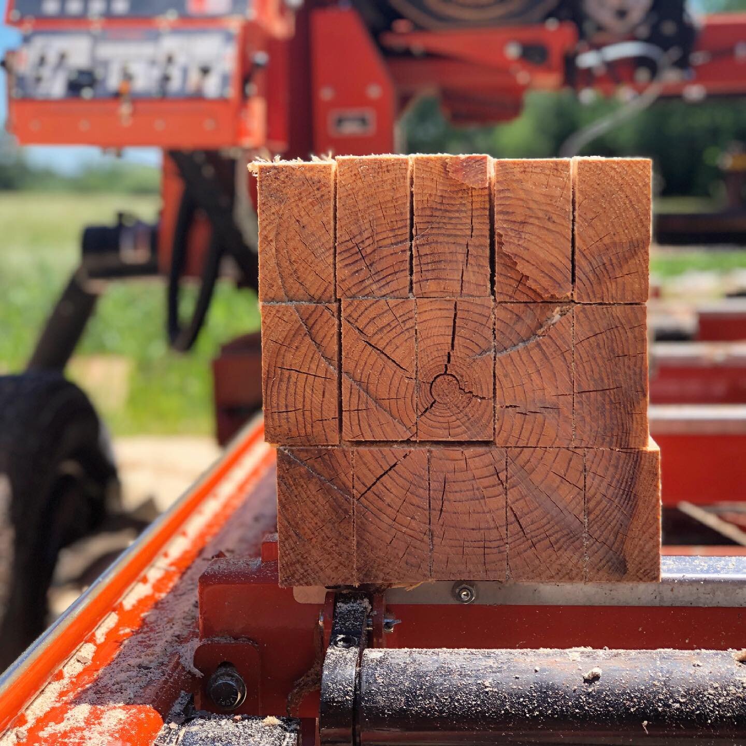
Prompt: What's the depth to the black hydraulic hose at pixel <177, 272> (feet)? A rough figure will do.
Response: The distance between the camera and the black hydraulic hose at pixel <177, 272> comes out to 8 ft.

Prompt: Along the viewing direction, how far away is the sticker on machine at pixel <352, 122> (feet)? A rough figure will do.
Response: The estimated depth of the sticker on machine at pixel <352, 122> from the camera is 7 ft.

